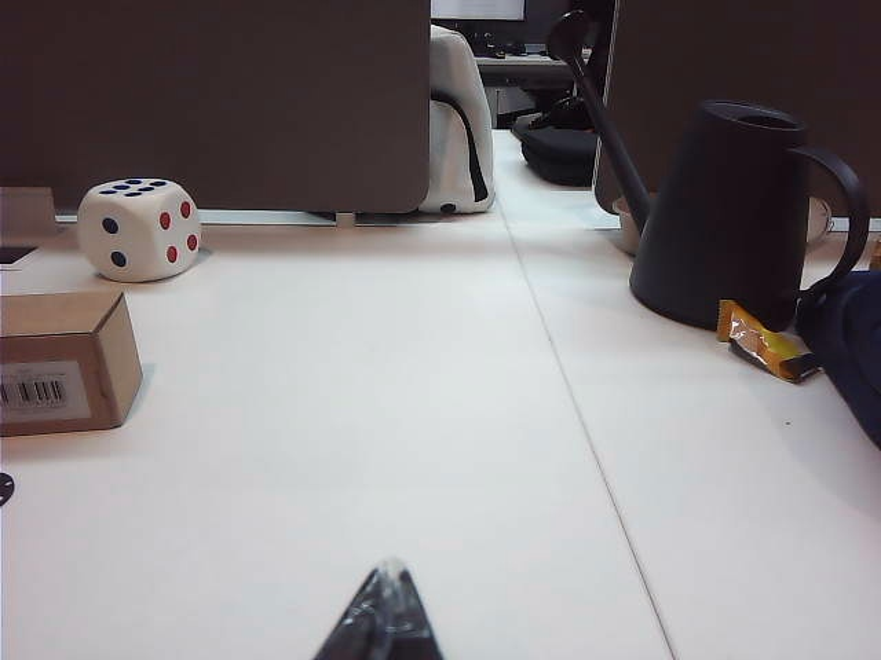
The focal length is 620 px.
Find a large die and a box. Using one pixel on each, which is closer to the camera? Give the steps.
Large die: at (139, 227), depth ≈ 57.1 cm
Box: at (69, 351), depth ≈ 36.6 cm
Compare the depths: 36.6 < 57.1
Answer: box
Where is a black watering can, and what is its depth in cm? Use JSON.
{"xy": [723, 230], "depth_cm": 51.6}
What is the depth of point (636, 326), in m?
0.545
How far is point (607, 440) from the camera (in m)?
0.398
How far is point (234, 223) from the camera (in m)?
0.772
